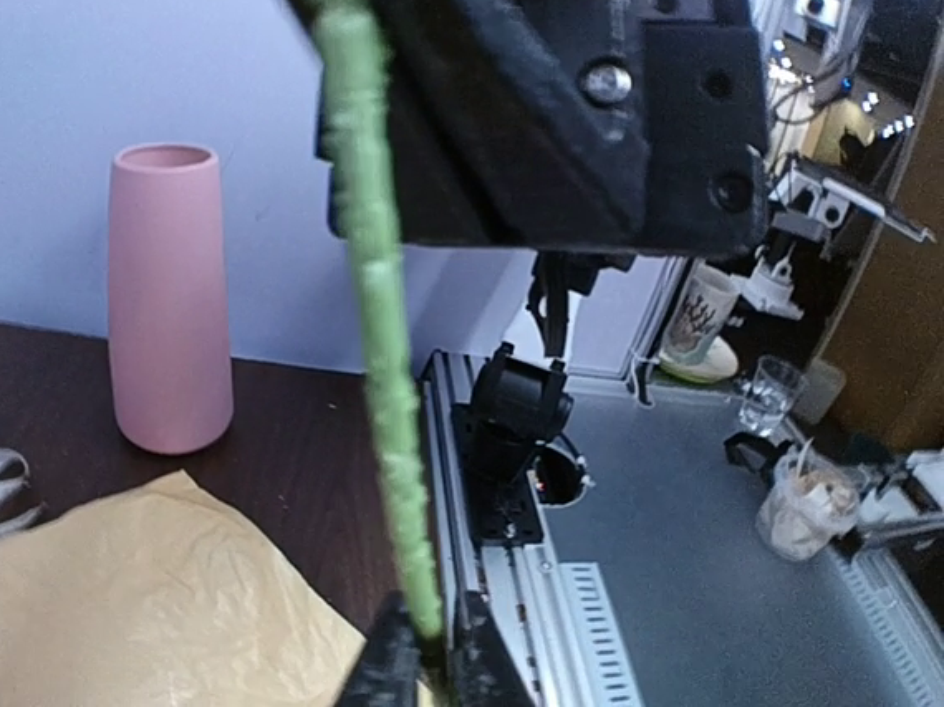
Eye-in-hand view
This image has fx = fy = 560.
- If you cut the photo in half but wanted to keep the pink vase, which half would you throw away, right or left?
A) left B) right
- B
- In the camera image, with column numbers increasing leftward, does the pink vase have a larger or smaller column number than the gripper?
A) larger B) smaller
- A
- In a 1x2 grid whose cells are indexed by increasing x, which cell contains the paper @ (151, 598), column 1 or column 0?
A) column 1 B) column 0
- B
